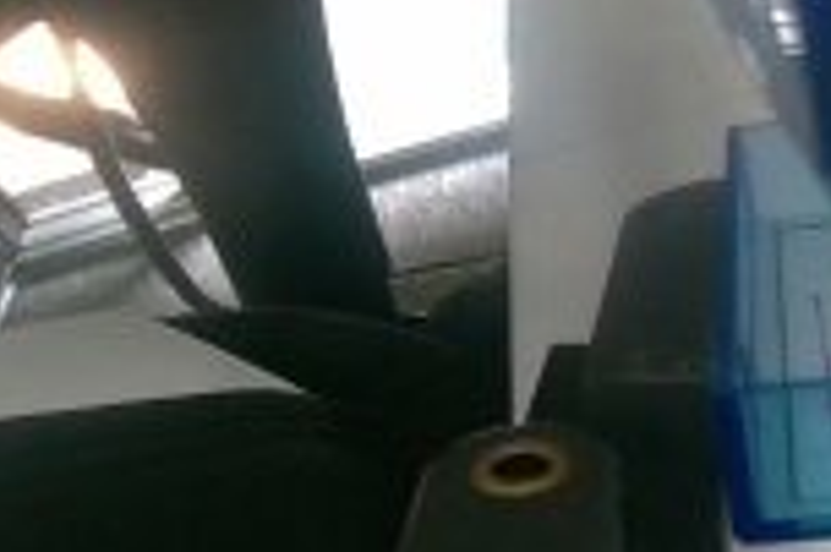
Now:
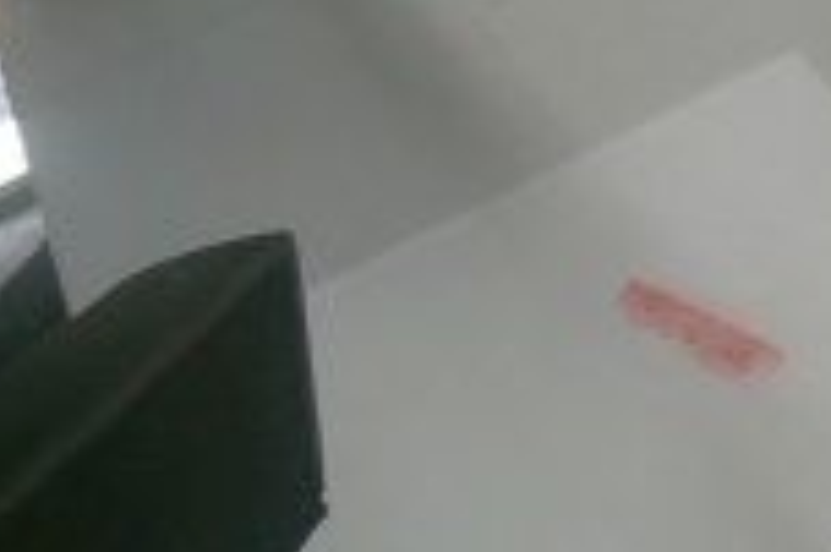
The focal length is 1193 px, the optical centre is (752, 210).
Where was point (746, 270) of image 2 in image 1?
out of view
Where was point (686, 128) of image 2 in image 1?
out of view
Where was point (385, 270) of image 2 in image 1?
hidden
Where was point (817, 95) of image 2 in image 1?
out of view
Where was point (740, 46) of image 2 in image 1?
out of view
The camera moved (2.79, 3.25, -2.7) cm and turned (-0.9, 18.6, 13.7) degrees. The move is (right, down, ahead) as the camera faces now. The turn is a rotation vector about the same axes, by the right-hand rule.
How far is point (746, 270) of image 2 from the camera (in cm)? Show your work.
In image 1: out of view, so can't triangulate
Depth ~ 23.5 cm
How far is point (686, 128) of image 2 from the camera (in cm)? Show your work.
In image 1: out of view, so can't triangulate
Depth ~ 25.9 cm
